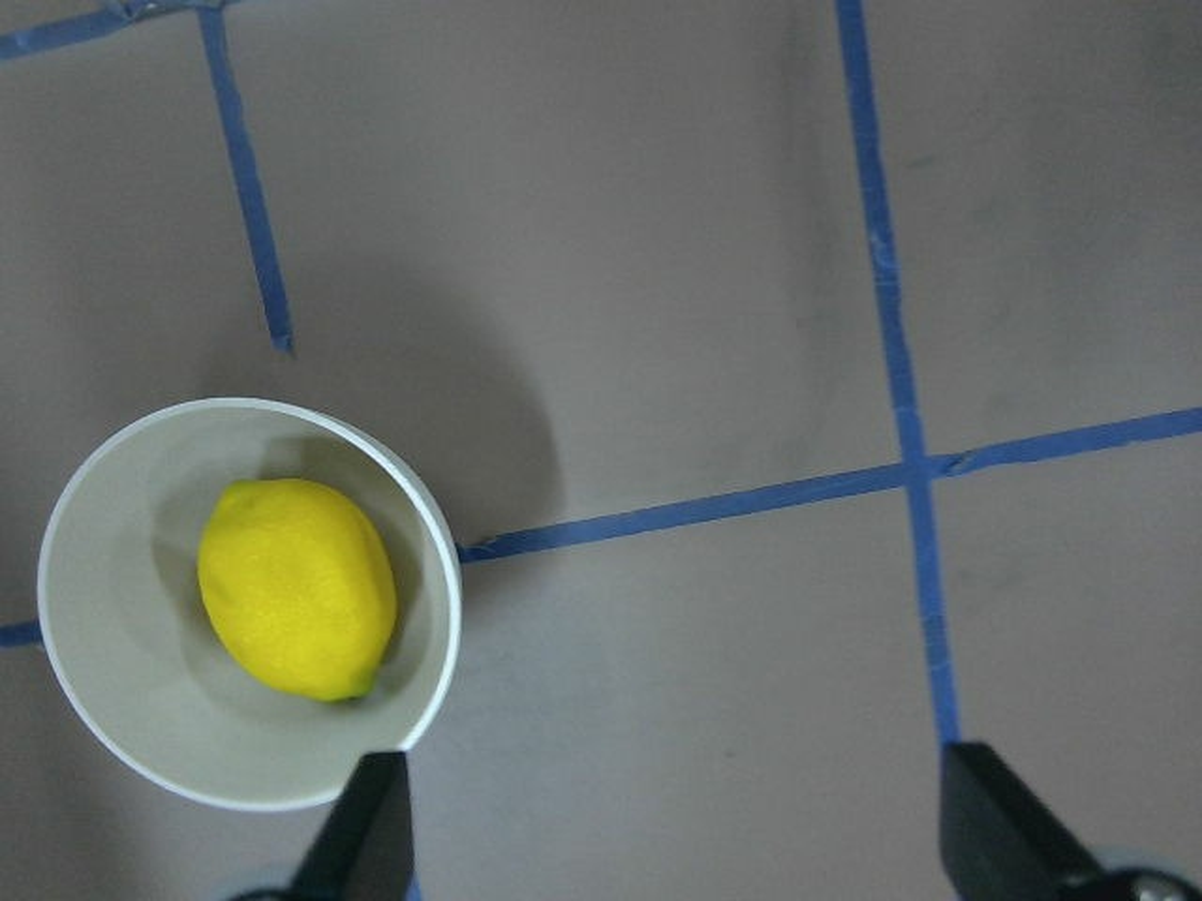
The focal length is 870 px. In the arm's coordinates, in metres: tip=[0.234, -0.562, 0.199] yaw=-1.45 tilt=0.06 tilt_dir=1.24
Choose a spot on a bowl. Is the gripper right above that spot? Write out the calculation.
Bowl: pixel (143, 667)
Going straight down, the gripper lands at: (662, 546)
Gap right in the image ≈ -0.202 m
Gap up in the image ≈ -0.038 m
Image right, in the arm's axes = (cos(yaw), sin(yaw)) = (cos(-1.45), sin(-1.45)) = (0.121, -0.993)
Image up, in the arm's axes = (-sin(yaw), cos(yaw)) = (0.993, 0.121)
Move = gap right × image right + gap up × image up = -0.202 × (0.121, -0.993) + (-0.038) × (0.993, 0.121) = (-0.062, 0.196) m
Target = tip + move = (0.234, -0.562) + (-0.062, 0.196) = (0.172, -0.366) m
Distance to move = √((-0.062)² + 0.196²) = 0.206 m
Lined up (within 0.02 m)? 0.206 ≥ 0.02, so no
